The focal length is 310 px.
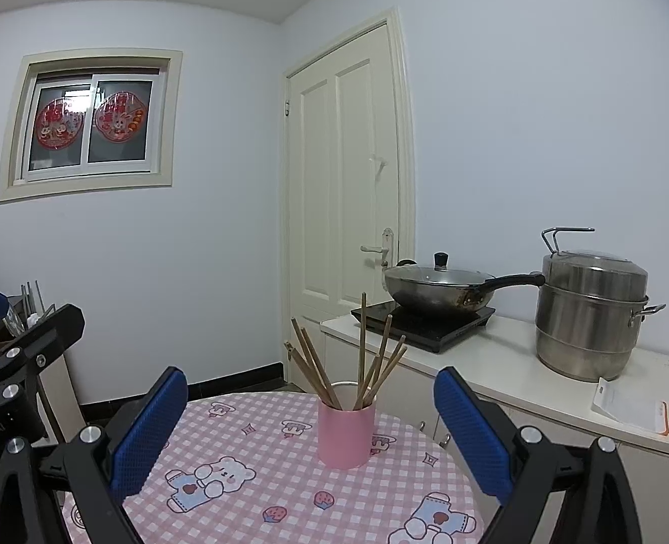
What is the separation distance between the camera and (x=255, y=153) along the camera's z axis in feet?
5.800

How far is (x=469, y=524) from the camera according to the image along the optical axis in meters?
0.258

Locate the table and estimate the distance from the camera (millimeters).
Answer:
(261, 533), 257 millimeters

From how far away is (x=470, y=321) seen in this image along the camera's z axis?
0.721m

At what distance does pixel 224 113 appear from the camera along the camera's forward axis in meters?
1.600

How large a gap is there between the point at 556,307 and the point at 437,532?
0.482 m

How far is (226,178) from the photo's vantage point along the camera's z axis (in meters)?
1.671

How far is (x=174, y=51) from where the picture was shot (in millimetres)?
1313

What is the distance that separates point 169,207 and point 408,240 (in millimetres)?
1231

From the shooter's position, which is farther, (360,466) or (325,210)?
(325,210)

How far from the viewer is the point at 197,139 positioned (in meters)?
1.532

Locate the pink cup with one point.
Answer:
(345, 437)

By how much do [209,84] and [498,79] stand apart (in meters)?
1.549

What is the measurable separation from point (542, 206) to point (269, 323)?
1.672m

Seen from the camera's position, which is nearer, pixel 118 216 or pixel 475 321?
pixel 475 321

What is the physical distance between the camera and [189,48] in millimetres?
1379

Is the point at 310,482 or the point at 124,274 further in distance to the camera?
the point at 124,274

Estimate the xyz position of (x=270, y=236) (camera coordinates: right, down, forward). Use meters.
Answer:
(-0.393, -0.222, 1.900)

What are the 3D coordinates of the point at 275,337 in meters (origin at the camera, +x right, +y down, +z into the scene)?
(-0.384, 0.430, 2.001)
